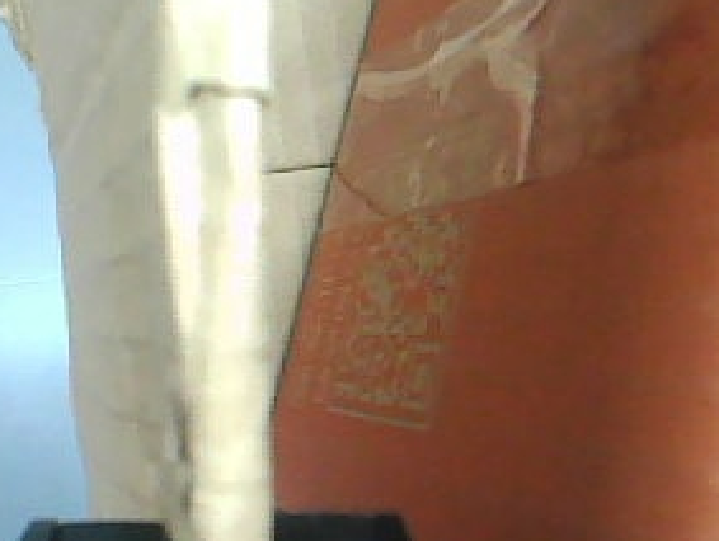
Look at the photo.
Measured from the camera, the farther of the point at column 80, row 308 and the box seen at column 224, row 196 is the point at column 80, row 308.
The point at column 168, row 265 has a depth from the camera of 8.9 centimeters.
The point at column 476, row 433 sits 22.7 centimeters from the camera.
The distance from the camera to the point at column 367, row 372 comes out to 26.3 centimeters.
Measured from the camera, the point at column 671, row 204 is 19.0 centimeters away.
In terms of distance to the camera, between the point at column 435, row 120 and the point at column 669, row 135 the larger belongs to the point at column 435, row 120.
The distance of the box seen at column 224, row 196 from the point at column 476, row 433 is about 14.7 centimeters.
